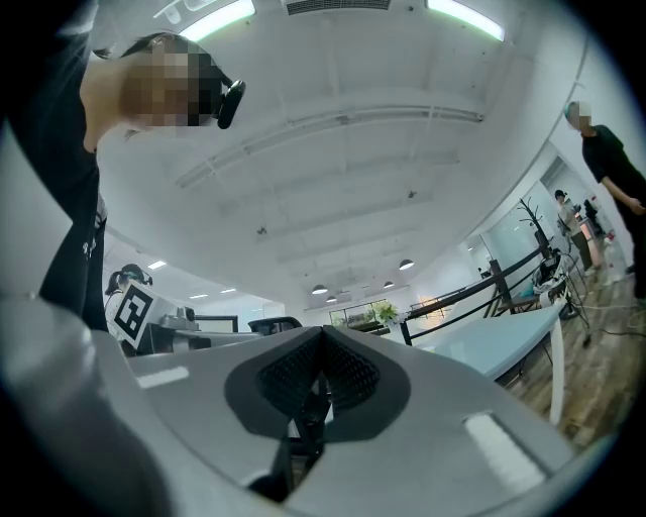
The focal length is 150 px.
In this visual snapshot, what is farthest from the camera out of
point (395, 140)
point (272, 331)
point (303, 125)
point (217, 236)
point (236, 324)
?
point (217, 236)

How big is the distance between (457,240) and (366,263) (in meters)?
3.590

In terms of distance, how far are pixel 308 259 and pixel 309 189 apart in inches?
112.24

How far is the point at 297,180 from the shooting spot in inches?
109.61

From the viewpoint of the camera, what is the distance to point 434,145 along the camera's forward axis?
2333 millimetres

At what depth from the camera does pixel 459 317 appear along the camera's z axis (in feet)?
3.894

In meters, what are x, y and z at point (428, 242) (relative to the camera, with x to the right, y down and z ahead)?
(3.653, -0.382, 4.780)

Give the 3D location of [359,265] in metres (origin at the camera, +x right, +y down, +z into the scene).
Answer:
(1.512, 0.485, 6.440)

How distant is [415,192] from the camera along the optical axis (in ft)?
8.600

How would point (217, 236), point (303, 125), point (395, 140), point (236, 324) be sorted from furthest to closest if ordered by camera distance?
point (217, 236) → point (395, 140) → point (303, 125) → point (236, 324)

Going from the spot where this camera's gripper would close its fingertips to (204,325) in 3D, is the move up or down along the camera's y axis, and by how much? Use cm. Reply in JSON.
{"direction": "down", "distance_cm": 51.6}

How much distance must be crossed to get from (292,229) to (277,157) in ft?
6.753

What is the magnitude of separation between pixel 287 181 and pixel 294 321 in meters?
2.715

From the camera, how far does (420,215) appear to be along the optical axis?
4429 millimetres

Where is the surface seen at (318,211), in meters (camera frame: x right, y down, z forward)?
(-0.149, -1.042, 3.697)

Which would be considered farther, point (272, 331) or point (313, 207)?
point (313, 207)

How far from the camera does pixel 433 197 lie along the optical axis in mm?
3814

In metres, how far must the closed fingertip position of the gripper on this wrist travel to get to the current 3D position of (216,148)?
2.691

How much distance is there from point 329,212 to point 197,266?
319.2 cm

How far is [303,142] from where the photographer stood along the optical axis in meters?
2.130

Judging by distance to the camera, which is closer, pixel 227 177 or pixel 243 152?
pixel 243 152

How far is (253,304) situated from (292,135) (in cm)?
584.1

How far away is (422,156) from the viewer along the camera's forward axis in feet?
8.426

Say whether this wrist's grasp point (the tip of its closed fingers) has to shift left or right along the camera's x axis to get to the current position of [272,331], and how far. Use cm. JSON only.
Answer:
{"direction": "left", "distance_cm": 25.8}

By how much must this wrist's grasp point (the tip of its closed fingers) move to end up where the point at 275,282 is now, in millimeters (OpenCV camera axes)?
(-1787, 982, 5253)

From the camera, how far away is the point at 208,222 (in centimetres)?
265.6

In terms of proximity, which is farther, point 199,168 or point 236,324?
point 199,168
